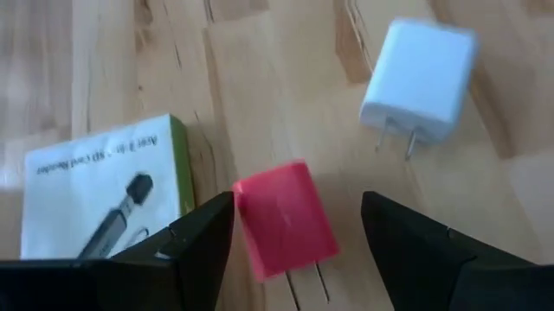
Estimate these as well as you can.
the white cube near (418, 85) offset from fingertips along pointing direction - 2 centimeters.
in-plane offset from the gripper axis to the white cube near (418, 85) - 5 centimeters right, 4 centimeters up.
